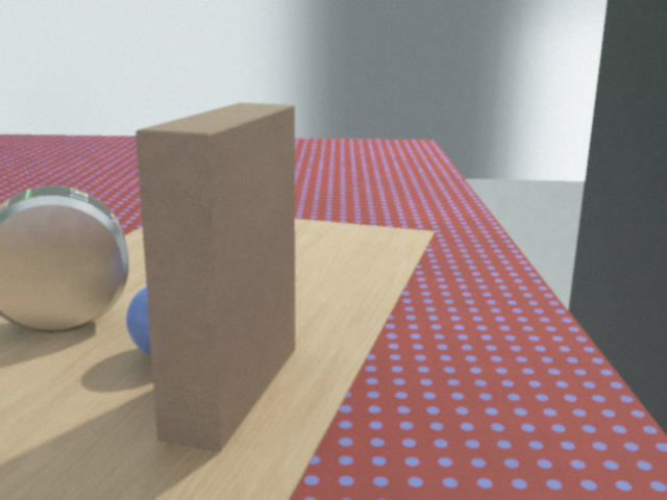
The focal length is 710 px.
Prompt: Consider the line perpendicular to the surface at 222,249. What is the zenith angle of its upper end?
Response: Approximately 90 deg

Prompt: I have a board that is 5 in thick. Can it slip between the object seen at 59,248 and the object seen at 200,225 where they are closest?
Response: Nope

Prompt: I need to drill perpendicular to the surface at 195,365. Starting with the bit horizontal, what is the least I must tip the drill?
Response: Approximately 0 deg

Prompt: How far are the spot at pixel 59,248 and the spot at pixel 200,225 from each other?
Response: Approximately 7 in

